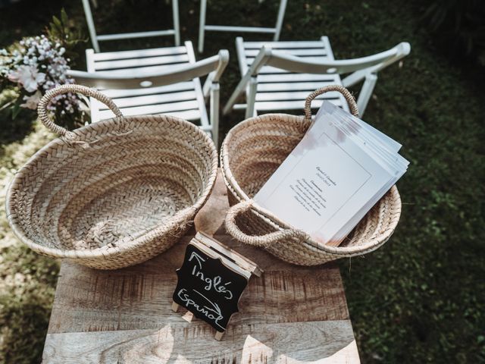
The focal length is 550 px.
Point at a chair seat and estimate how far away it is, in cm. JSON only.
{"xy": [150, 97], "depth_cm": 151.5}
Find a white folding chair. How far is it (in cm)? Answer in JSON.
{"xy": [302, 74], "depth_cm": 163.8}
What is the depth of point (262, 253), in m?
1.12
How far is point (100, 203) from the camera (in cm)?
123.7
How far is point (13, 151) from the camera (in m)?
1.76
